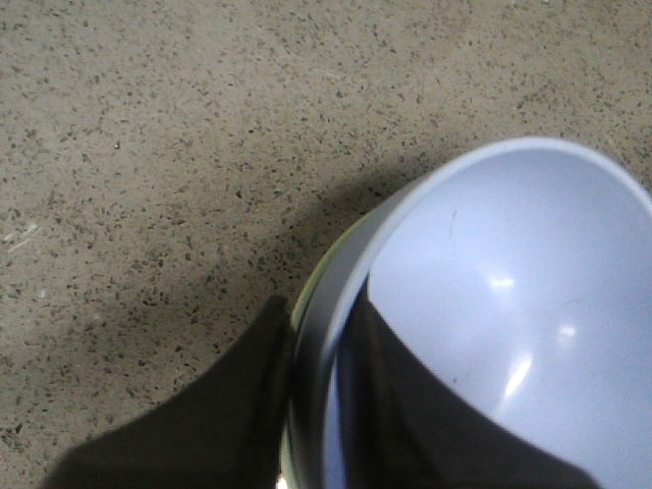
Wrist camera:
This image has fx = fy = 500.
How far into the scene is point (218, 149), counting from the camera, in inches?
approx. 8.4 in
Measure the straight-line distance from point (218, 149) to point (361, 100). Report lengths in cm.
approx. 6.9 cm
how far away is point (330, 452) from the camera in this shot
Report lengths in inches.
approx. 5.5 in
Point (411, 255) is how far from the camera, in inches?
approx. 6.7 in
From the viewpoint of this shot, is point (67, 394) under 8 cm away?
nope
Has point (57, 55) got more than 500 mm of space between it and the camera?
nope
